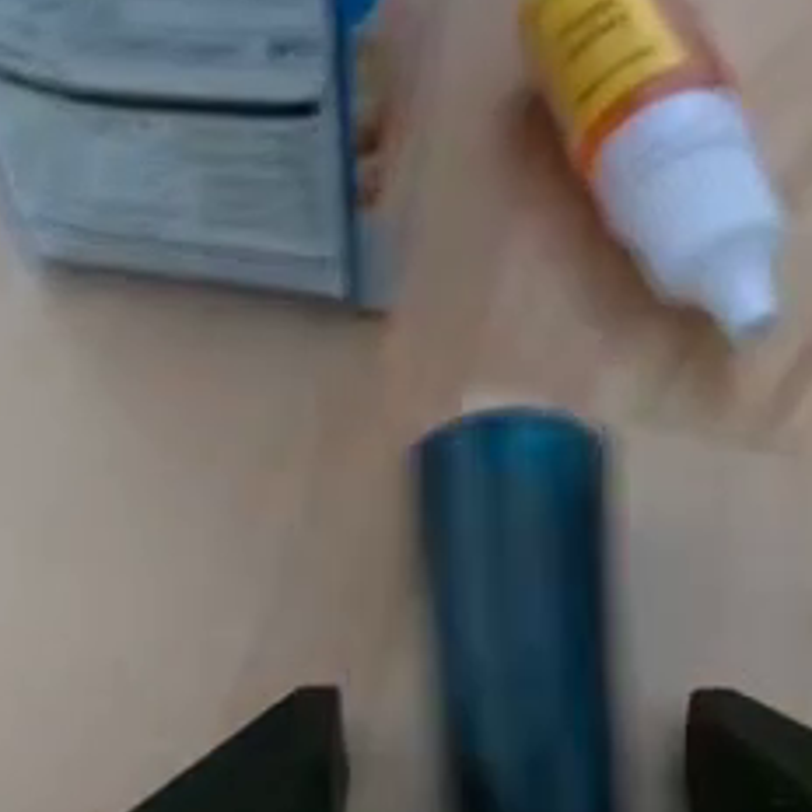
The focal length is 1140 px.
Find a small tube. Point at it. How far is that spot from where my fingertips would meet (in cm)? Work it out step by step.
Where the fingertips would meet: pixel (520, 751), depth ≈ 11.0 cm
Small tube: pixel (635, 82), depth ≈ 11.2 cm
Forward = object depth − fingertip depth = 11.2 − 11.0 = 0.2 cm
Right of the fingertips ≈ 1.2 cm
Down from the fingertips ≈ -6.6 cm
Total distance = √(forward² + right² + down²) = √(0.2² + 1.2² + (-6.6)²) = 6.7 cm
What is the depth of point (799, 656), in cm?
10.7
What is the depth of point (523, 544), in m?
0.10
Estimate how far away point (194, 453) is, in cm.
11.5
